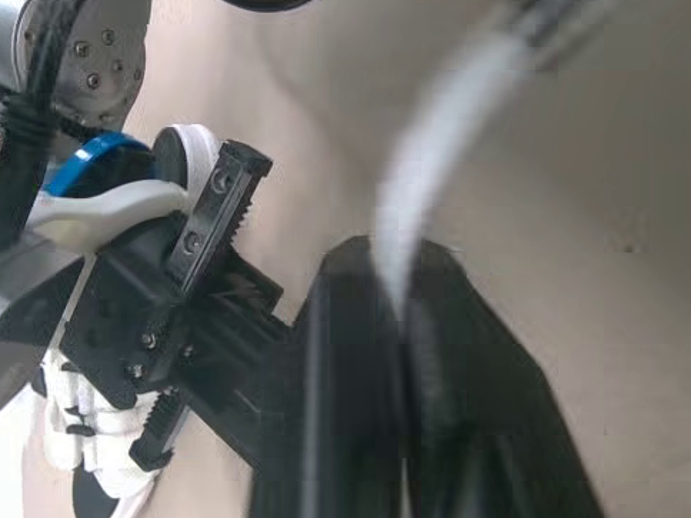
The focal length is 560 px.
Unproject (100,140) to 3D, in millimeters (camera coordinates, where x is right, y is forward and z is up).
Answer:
(-97, 220, 47)

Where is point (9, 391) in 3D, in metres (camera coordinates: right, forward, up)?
(-0.088, 0.147, -0.035)

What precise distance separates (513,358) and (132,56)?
0.741ft

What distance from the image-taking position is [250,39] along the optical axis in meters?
0.333

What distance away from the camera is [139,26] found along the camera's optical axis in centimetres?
23.7

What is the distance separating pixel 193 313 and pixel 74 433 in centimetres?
21.5

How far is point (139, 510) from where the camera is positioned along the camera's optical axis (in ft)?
1.317

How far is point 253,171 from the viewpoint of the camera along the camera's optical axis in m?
0.173

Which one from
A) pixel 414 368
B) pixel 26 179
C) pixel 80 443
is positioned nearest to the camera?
pixel 414 368

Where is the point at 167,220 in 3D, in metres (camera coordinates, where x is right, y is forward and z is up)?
(-0.064, 0.205, 0.014)

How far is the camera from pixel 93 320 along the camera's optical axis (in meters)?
0.189

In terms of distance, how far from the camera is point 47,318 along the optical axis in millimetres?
154

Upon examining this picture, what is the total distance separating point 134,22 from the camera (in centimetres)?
23.4

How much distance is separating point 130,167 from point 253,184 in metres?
0.077

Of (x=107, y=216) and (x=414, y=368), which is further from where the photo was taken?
(x=107, y=216)

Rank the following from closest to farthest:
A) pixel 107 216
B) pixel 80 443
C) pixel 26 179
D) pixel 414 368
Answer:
pixel 414 368
pixel 26 179
pixel 107 216
pixel 80 443

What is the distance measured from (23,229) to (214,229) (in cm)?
5.4

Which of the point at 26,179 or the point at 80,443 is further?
the point at 80,443

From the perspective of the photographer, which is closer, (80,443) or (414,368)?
(414,368)

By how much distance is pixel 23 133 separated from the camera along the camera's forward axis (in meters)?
0.132

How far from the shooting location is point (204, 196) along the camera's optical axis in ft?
0.587

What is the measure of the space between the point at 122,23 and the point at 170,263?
0.114 meters

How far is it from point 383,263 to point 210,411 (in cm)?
13.6
